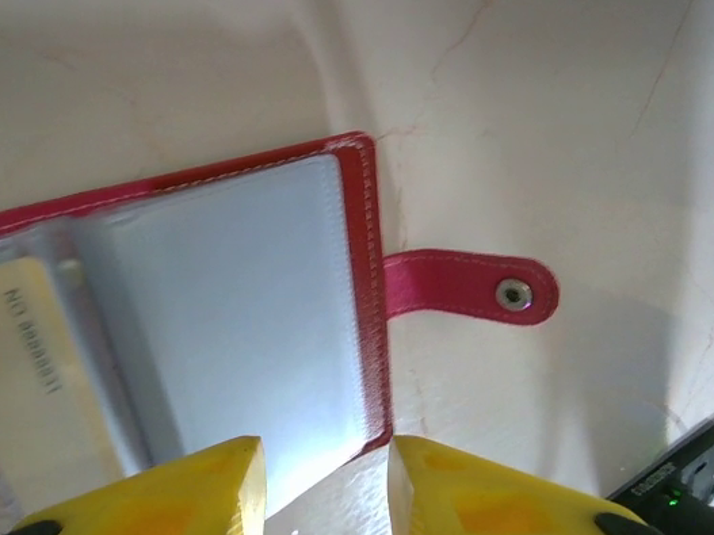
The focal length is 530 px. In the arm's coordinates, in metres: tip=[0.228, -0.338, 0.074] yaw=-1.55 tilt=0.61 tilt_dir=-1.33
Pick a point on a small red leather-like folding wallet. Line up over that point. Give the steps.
Small red leather-like folding wallet: at (231, 291)
Going straight down, the gripper lands at: (220, 359)
Offset right in the image: about 0.003 m
Offset up in the image: about 0.017 m
Image right, in the arm's axes = (cos(yaw), sin(yaw)) = (cos(-1.55), sin(-1.55)) = (0.021, -1.000)
Image up, in the arm's axes = (-sin(yaw), cos(yaw)) = (1.000, 0.021)
Move = offset right * image right + offset up * image up = 0.003 * (0.021, -1.000) + 0.017 * (1.000, 0.021) = (0.017, -0.003) m
Target = tip + move = (0.228, -0.338) + (0.017, -0.003) = (0.245, -0.341) m
Length of the move = sqrt(0.017^2 + (-0.003)^2) = 0.017 m
Already lined up (within 0.02 m)? 0.017 < 0.02, so yes
